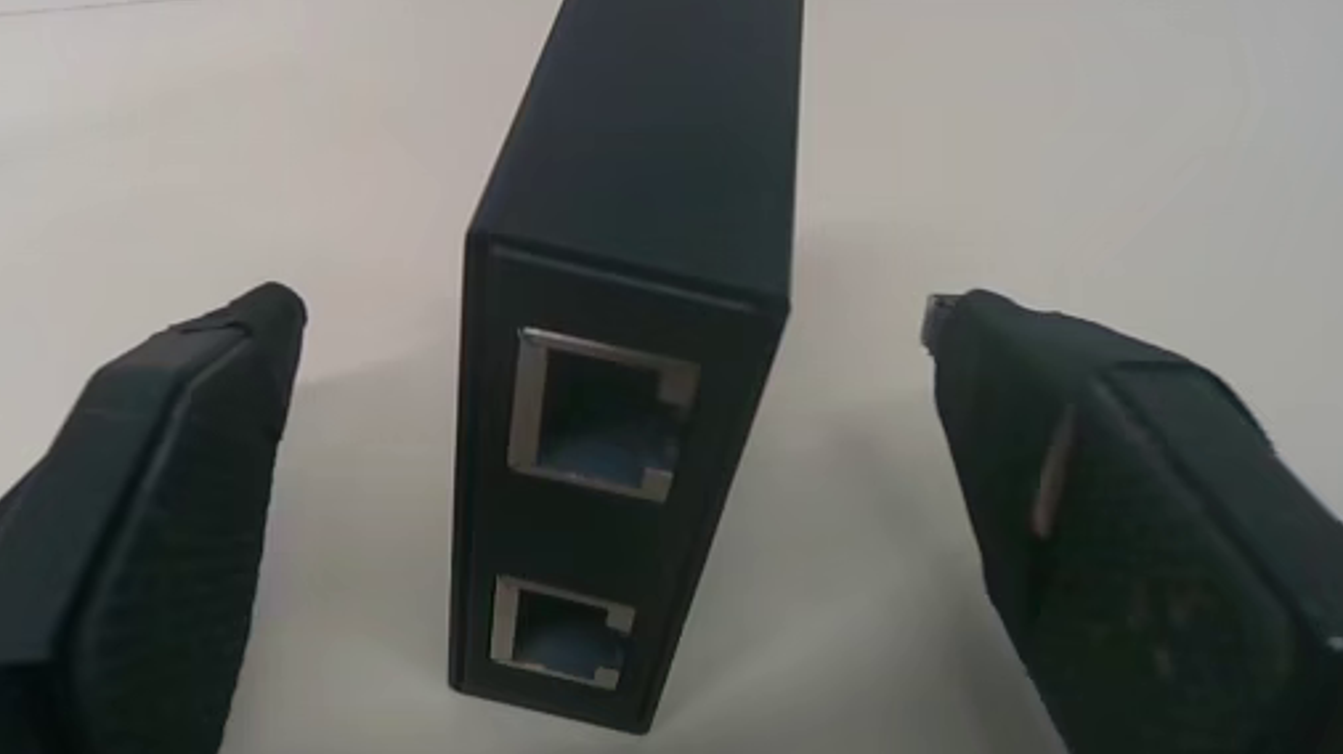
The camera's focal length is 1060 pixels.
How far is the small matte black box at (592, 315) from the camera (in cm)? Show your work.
Real size ≈ 2.1 cm
Endpoints: (462, 284), (772, 358)
Size in the image = √((772 - 462)² + (358 - 284)²) = 319 px
Distance from the camera = focal length × real size / size in the image = 1060 × 2.1 / 319 = 7.0 cm
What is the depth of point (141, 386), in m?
0.072
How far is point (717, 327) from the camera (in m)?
0.067
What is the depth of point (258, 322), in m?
0.091
